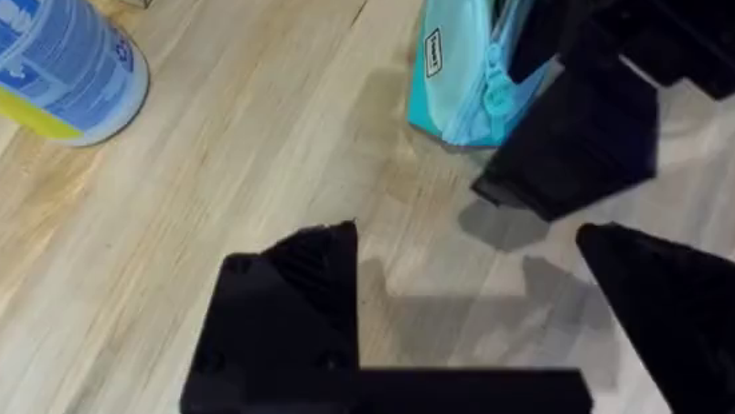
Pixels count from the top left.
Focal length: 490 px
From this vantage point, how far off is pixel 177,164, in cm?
About 39.2 cm.
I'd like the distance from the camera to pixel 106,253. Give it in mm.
About 380 mm.
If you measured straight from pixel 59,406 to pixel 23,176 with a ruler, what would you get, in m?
About 0.192 m.
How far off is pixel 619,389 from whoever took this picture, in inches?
About 12.3 in.
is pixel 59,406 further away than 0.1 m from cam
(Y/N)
Y.
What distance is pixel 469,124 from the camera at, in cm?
About 31.9 cm.
